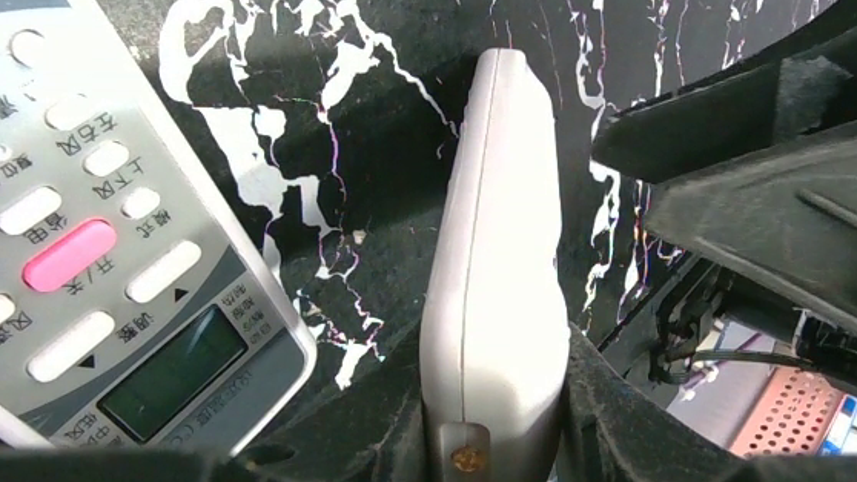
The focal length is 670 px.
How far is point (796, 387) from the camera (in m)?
0.810
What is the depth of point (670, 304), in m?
0.405
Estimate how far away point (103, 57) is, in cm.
10.1
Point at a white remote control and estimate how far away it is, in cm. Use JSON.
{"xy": [492, 341], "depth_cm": 9.0}
